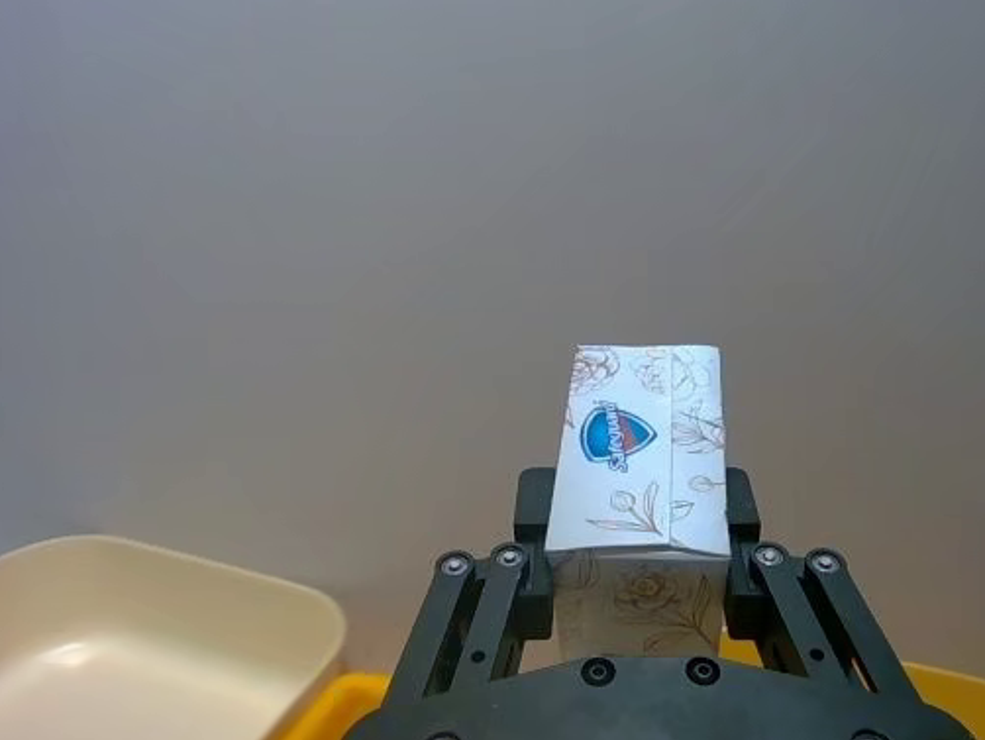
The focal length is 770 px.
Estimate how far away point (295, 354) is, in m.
0.436
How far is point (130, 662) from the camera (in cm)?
51.0
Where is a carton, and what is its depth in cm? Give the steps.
Position in the image: (644, 432)
Opposite edges: (552, 503), (725, 496)
Apparent size = √((725 - 552)² + (503 - 496)²) = 173 px
Physical size ≈ 3.4 cm
Distance from the camera = focal length · physical size / apparent size = 770 · 3.4 / 173 = 15.1 cm
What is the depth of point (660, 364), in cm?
17.4
